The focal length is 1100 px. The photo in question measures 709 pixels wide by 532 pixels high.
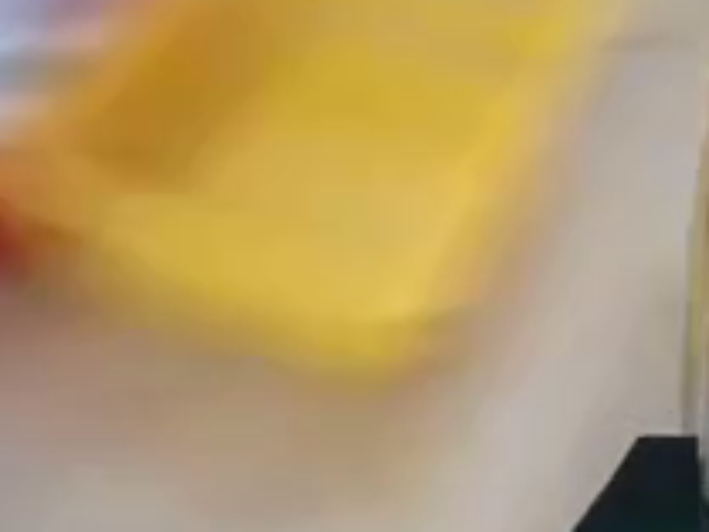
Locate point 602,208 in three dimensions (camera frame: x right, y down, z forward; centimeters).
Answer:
(8.0, -1.9, 35.0)

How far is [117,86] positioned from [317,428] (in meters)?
0.10

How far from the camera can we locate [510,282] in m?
0.33

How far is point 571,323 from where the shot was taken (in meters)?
0.32

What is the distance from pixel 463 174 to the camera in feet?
1.17

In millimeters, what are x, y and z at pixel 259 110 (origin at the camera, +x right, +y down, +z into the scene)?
(-28, -50, 371)

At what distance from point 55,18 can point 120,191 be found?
0.262ft

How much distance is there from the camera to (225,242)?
0.28 metres

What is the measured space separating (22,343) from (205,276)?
2.13 inches

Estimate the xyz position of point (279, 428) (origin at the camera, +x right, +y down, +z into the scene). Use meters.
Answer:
(-0.018, 0.043, 0.303)

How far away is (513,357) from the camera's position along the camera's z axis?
0.32 meters

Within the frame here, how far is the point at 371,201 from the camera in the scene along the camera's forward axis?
34.9 cm

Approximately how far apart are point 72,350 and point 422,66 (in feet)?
0.47

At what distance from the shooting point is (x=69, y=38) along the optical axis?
1.105 feet

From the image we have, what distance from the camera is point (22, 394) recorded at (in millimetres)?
311

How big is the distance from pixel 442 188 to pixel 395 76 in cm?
5.1

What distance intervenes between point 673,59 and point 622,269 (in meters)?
0.11

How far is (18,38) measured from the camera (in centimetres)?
33.2
